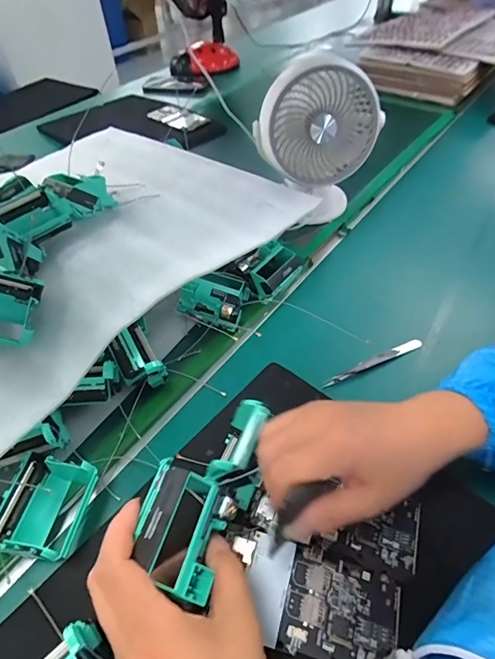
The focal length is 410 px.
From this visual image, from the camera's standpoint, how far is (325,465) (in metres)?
0.25

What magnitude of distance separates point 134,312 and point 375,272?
82.0 centimetres

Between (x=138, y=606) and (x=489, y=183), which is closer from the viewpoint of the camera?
(x=138, y=606)

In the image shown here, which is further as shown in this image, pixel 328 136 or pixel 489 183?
pixel 489 183

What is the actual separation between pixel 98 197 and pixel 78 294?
0.16 m

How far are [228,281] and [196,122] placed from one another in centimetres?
50.6

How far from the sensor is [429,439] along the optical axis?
0.904ft

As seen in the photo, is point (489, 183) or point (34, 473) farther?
point (489, 183)

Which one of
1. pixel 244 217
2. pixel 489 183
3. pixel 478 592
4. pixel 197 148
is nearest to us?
pixel 478 592

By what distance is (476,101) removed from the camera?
104.2cm

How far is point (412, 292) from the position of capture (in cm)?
115.6

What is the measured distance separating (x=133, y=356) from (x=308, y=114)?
1.164 ft

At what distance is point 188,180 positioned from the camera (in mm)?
515

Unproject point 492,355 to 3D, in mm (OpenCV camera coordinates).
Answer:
(191, 20, 320)

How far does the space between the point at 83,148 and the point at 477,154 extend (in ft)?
2.58

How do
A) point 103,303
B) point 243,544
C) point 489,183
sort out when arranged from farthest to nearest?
point 489,183
point 103,303
point 243,544

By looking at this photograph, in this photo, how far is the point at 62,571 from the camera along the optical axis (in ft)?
1.04

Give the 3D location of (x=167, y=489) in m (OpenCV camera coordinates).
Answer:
(-0.048, 0.096, 0.247)

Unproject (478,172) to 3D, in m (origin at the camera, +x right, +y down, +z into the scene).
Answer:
(0.521, -0.353, 0.926)

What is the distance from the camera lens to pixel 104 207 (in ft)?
1.55

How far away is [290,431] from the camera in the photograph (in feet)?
0.91

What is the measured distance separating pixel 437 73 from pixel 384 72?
4.63 inches

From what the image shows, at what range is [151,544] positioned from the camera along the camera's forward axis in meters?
0.23
